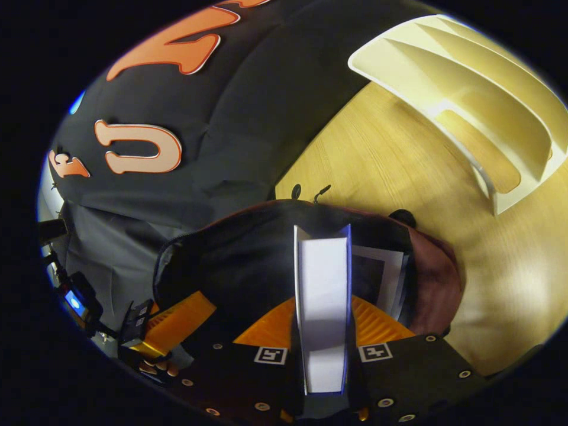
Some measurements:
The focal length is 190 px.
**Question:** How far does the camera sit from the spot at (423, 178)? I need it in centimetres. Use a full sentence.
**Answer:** The spot at (423, 178) lies at roughly 22.1 cm from the camera.

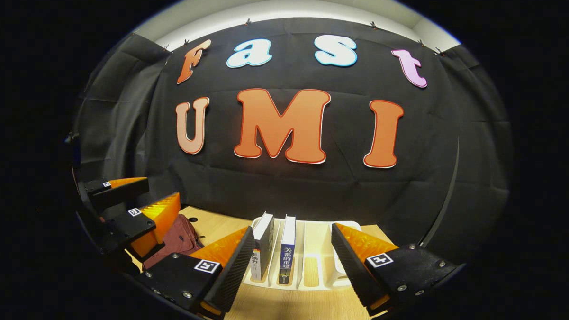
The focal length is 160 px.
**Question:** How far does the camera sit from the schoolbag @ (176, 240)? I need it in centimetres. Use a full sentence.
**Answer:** The schoolbag @ (176, 240) lies at roughly 35.9 cm from the camera.

